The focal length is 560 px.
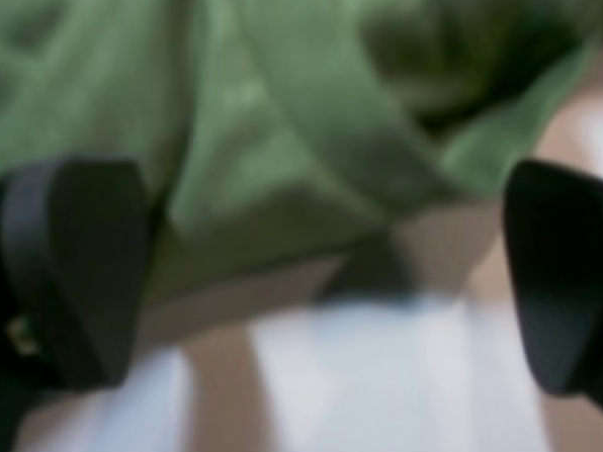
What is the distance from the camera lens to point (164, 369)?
0.140 metres

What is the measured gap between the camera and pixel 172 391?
138mm

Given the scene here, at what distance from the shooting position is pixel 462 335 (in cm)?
13.3

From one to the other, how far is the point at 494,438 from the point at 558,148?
7.3cm

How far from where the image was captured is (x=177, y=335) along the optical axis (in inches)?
5.58

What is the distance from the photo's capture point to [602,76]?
0.467 feet

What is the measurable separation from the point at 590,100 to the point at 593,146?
0.040 ft

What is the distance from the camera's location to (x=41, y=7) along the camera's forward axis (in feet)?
0.420

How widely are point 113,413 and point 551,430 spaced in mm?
106

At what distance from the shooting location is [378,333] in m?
0.135

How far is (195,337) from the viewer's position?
141mm

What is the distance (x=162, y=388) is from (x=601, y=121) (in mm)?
130

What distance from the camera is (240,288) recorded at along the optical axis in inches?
5.63

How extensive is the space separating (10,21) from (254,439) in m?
0.112

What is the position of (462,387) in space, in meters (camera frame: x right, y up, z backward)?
(0.039, -0.039, -0.131)

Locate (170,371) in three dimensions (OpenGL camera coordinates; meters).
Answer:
(-0.033, -0.037, -0.139)

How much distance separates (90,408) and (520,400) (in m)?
0.106

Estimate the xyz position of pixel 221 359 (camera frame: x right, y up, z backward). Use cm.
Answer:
(-2.0, -3.3, -13.8)
